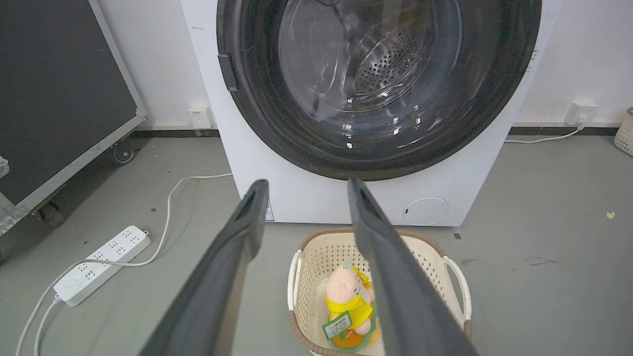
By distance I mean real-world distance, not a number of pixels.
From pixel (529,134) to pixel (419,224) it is 81.4 cm.
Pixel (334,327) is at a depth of 39.3 cm.
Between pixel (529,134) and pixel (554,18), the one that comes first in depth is pixel (554,18).
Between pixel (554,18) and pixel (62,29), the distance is 125.5 cm.
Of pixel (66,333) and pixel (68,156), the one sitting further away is pixel (68,156).
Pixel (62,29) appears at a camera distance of 71.8 cm.
